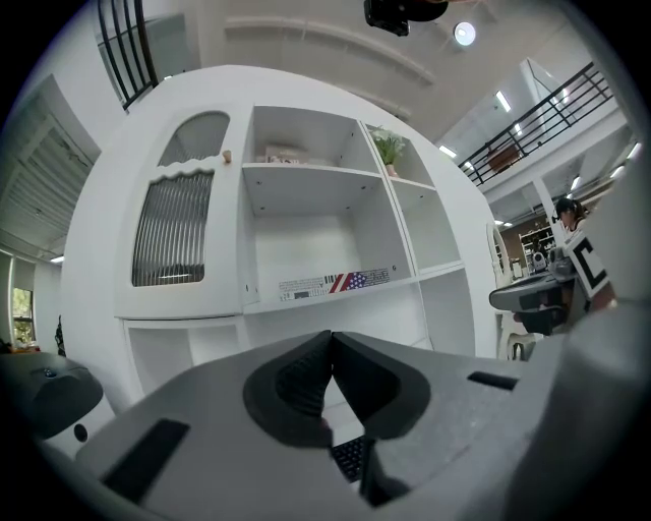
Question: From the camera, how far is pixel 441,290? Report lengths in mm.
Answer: Around 550 mm

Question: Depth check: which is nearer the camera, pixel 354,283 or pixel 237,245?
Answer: Pixel 237,245

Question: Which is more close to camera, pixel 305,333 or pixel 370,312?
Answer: Pixel 305,333

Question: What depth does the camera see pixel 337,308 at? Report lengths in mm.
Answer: Around 517 mm

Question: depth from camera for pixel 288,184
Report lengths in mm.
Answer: Around 388 mm

